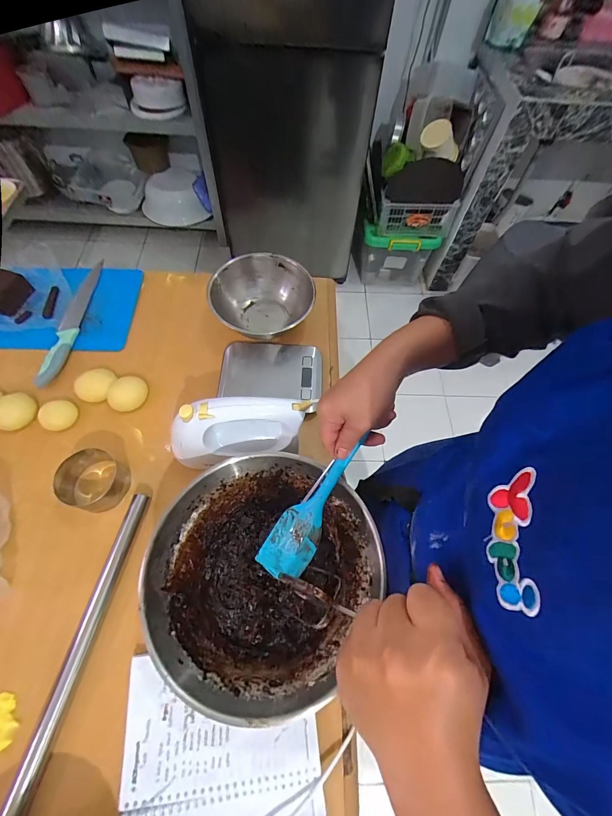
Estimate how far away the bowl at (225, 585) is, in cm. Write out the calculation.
Edges: (261, 455), (261, 728)
Real size across the view ~ 33.6 cm
Size in pixels = 728 - 455 = 273 px
Focal length ~ 330 px
Depth = focal length * real size / size in pixels = 330 * 33.6 / 273 = 40.6 cm
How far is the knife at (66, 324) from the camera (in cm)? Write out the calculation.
Edges: (98, 262), (43, 387)
Real size across the view ~ 25.1 cm
Size in pixels = sqrt((98 - 43)**2 + (387 - 262)**2) = 137 px
Depth = focal length * real size / size in pixels = 330 * 25.1 / 137 = 60.5 cm
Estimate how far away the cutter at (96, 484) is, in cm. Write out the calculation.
Edges: (53, 480), (130, 480)
Real size across the view ~ 11.1 cm
Size in pixels = 130 - 53 = 77 px
Depth = focal length * real size / size in pixels = 330 * 11.1 / 77 = 47.6 cm
